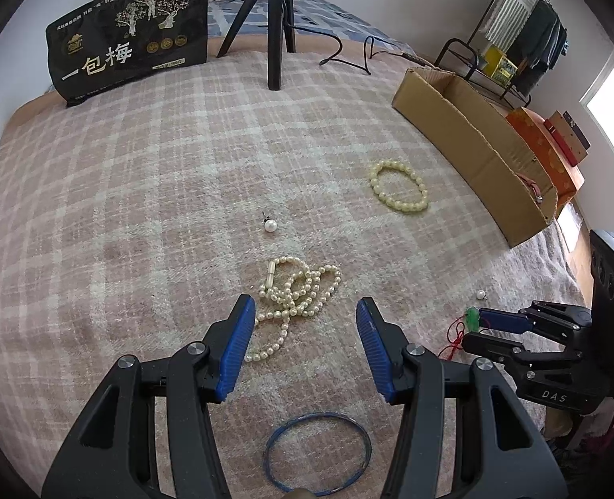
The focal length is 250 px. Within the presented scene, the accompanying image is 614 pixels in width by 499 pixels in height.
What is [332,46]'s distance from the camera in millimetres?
339

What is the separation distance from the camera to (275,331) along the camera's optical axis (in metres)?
0.14

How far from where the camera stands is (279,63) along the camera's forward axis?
23.2cm

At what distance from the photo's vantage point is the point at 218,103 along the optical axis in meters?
0.21

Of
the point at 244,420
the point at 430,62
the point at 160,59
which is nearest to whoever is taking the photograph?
the point at 244,420

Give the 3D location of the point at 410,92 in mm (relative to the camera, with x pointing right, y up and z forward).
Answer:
(130, 192, 238)

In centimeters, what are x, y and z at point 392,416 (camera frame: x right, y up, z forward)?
(5.8, -11.5, 13.2)

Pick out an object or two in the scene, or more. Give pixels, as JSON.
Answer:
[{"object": "blue bangle", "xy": [318, 451]}, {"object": "orange box", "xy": [546, 143]}, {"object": "tangled pearl necklace", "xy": [297, 289]}, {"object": "black snack bag", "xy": [128, 43]}, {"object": "yellow bead bracelet", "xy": [398, 187]}]

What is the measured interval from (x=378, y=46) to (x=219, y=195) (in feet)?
1.77

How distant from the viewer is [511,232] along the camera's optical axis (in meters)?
0.22

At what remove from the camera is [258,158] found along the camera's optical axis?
7.50 inches

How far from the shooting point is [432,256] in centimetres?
18.8

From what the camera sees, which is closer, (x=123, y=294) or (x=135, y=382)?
(x=135, y=382)

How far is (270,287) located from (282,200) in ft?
0.22

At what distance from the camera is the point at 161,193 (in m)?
0.16

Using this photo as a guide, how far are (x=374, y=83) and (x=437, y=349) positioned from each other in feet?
1.17

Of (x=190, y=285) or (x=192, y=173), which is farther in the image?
(x=192, y=173)

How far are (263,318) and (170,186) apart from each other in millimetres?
120
